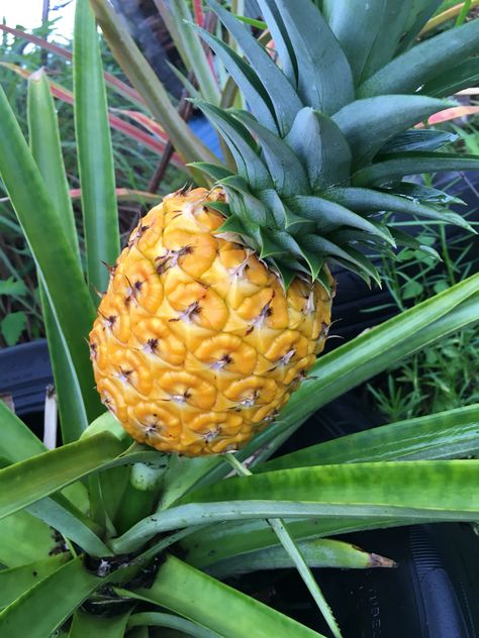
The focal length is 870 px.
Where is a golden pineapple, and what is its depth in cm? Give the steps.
Location: (201, 332)
Opposite edges: (187, 193), (209, 453)
Size in the image = sqrt((209 - 187)^2 + (453 - 193)^2) = 261 px
Actual size ≈ 13.5 cm
Distance from the camera = focal length * actual size / size in the image = 870 * 13.5 / 261 = 45.0 cm
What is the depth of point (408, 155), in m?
0.444
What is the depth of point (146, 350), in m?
0.448
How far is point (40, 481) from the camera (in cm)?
41.0
